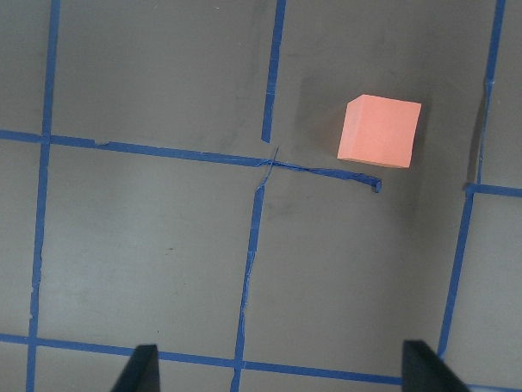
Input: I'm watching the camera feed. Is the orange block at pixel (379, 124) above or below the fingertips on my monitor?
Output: Above.
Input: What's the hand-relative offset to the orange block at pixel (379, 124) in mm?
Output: Right: 113 millimetres; up: 115 millimetres; forward: 241 millimetres.
